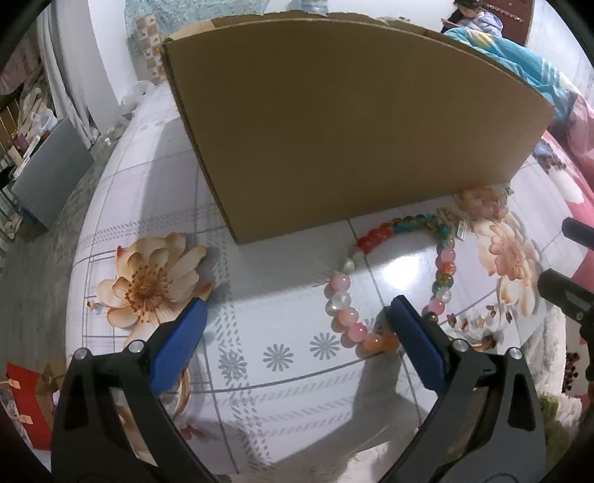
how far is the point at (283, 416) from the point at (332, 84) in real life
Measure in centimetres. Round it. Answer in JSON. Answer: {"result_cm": 15}
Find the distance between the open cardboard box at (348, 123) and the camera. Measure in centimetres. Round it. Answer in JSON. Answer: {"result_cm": 9}
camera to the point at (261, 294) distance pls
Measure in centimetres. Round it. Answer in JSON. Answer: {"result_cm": 12}
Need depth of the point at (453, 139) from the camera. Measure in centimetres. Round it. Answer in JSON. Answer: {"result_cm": 11}
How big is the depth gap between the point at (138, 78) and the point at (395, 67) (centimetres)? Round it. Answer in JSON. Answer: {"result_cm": 117}
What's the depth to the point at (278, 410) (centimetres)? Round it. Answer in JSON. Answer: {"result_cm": 9}
